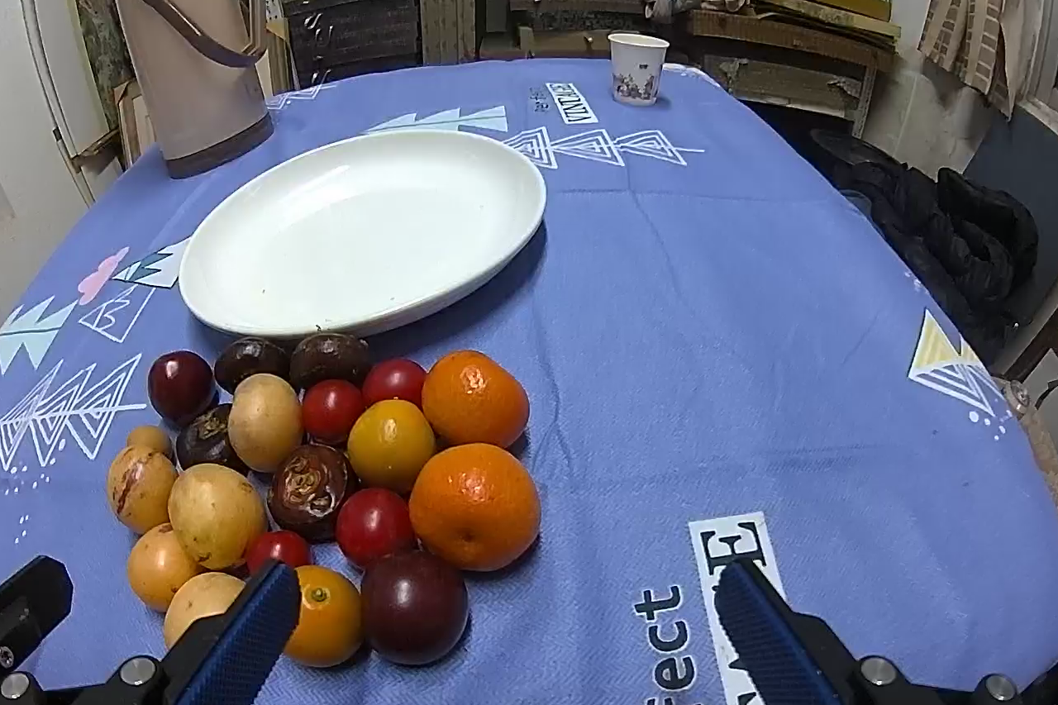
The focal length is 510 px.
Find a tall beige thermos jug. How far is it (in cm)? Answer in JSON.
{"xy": [195, 47], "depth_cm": 36.7}
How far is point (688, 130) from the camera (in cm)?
45.6
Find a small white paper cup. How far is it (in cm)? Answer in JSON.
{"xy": [636, 54], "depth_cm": 45.5}
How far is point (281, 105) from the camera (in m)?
0.598
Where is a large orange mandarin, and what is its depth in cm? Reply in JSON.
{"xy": [475, 510], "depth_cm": 17.0}
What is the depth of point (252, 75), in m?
0.469
